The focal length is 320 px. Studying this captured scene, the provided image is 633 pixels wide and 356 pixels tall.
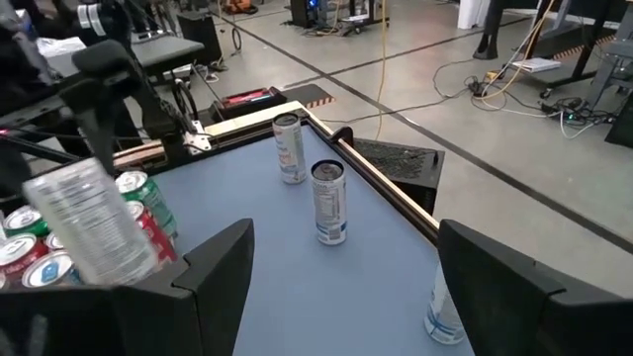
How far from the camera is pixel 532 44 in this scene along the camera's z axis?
9.301 feet

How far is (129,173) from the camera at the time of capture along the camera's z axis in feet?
1.721

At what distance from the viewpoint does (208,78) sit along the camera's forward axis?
12.329ft

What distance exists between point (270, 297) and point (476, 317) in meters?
0.481

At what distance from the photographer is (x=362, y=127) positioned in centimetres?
259.5

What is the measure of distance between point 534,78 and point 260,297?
10.534 feet

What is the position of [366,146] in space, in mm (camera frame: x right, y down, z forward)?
(190, -135, 1333)

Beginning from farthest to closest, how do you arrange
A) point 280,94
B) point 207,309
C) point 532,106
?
point 532,106 > point 280,94 > point 207,309

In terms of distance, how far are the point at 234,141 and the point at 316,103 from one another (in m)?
2.217

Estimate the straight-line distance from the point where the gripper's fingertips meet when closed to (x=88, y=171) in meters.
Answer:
0.253

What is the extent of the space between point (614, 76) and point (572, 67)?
28.75 inches

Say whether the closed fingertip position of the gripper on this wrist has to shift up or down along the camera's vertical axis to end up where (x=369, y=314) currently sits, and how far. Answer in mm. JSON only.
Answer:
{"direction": "down", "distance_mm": 187}

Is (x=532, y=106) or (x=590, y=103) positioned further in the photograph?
(x=532, y=106)

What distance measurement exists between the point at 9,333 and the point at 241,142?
2.907ft

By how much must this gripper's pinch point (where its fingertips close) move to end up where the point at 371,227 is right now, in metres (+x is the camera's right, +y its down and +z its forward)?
(0.088, 0.076, 0.512)

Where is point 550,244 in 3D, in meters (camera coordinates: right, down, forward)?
(1.117, 0.318, 1.543)

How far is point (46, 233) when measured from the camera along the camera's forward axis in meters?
0.464

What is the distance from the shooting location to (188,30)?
3.660 metres

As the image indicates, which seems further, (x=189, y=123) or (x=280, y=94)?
(x=280, y=94)

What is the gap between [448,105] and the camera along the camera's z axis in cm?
277.1

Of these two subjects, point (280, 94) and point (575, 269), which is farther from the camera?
point (280, 94)

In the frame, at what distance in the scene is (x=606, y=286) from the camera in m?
1.351

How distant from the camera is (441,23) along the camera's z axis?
4690 millimetres

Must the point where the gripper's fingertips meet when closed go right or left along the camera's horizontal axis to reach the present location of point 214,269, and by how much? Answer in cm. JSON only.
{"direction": "left", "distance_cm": 3.4}

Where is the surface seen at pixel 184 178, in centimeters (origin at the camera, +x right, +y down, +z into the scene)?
(-33.9, -0.2, 79.6)

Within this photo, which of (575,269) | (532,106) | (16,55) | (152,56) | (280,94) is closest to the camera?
(16,55)

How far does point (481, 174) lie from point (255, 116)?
5.168ft
